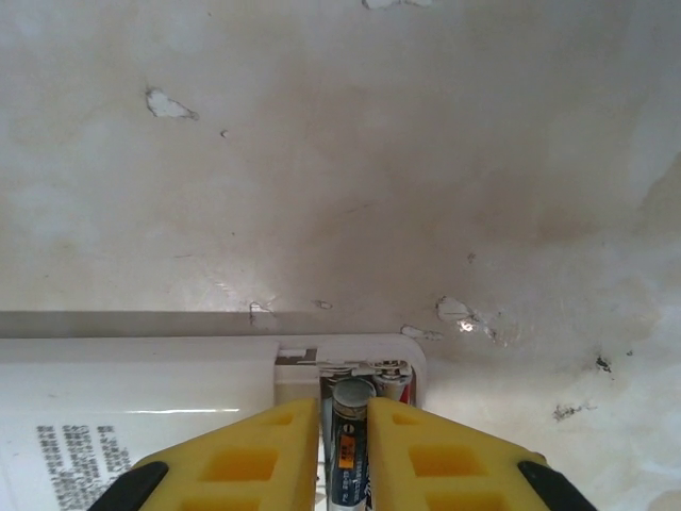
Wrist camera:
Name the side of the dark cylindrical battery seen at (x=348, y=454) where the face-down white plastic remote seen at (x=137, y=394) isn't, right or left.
right
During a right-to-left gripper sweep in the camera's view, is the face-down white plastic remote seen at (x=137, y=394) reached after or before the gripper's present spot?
after
